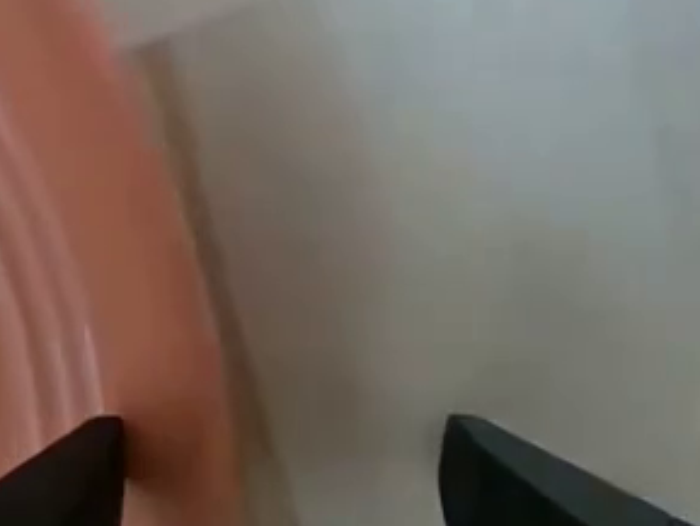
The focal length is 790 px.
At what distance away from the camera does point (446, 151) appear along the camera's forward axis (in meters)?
0.11

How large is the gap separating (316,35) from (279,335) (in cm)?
4.3

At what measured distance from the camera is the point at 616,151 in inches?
4.52

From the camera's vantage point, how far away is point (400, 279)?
0.383 feet

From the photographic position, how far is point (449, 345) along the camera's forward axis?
119mm

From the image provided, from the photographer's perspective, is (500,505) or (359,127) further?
(359,127)

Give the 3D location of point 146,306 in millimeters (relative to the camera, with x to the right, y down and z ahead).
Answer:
(-30, 6, 113)

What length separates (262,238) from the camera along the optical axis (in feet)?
0.38

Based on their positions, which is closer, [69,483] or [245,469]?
[69,483]

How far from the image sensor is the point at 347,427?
12.0 cm

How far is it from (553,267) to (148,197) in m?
0.06

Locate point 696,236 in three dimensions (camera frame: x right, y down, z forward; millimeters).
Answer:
(46, -3, 117)

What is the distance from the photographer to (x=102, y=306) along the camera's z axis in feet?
0.37

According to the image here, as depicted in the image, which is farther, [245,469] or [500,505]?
[245,469]

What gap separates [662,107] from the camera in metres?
0.11

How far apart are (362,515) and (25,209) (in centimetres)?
6.9

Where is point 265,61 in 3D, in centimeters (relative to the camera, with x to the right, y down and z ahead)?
(-1.2, -2.8, 11.1)

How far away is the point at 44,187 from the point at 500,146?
0.06 m

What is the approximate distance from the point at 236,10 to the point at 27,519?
0.07m

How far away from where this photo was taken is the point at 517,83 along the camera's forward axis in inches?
4.43

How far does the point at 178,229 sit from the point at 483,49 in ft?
0.16
